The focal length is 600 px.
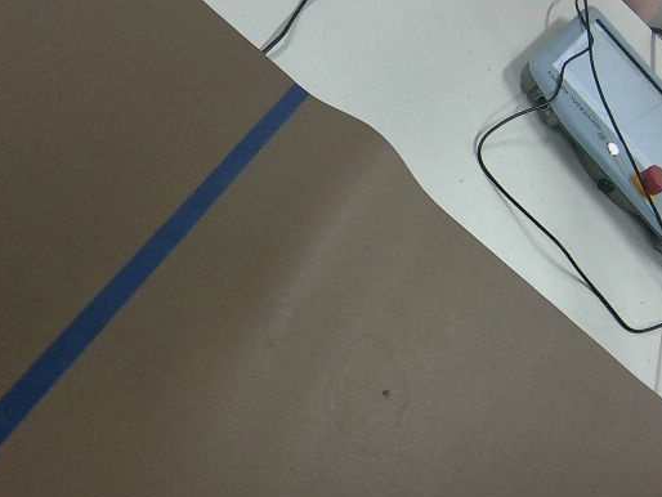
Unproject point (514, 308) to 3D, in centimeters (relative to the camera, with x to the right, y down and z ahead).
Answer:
(10.4, 3.4, 34.0)

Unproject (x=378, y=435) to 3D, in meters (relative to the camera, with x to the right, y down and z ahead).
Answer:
(0.021, 0.082, 0.266)

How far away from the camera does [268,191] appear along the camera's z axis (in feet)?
0.945

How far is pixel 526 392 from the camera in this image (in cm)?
31.9

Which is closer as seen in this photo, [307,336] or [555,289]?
[307,336]

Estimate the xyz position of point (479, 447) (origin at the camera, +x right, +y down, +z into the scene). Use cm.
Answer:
(7.2, 9.6, 29.1)

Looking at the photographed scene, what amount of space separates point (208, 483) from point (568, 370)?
0.710ft

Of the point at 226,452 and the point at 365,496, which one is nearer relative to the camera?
the point at 226,452

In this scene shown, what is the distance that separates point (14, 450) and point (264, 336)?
9.9cm

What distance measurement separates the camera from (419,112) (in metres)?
0.535

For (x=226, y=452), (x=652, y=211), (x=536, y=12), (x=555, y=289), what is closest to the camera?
(x=226, y=452)

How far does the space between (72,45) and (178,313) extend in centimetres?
13.1

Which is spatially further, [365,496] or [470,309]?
[470,309]

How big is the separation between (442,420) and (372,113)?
29.4cm

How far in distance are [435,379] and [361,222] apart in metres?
0.087

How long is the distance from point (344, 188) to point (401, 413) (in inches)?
4.54

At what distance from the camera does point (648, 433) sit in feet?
1.158

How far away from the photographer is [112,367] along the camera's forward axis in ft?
0.731

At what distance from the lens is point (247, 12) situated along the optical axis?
47.9 cm

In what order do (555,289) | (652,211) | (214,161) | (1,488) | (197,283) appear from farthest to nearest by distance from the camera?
(652,211)
(555,289)
(214,161)
(197,283)
(1,488)

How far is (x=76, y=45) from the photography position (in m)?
0.268

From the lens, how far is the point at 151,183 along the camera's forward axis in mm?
260

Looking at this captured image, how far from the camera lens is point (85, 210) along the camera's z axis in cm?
24.1
